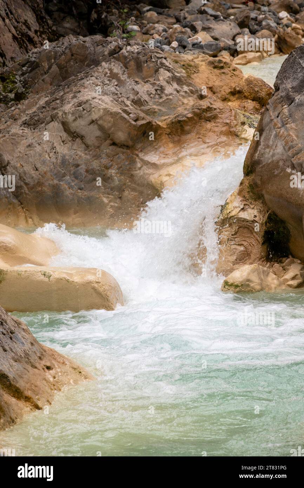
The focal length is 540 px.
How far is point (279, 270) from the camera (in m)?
6.855
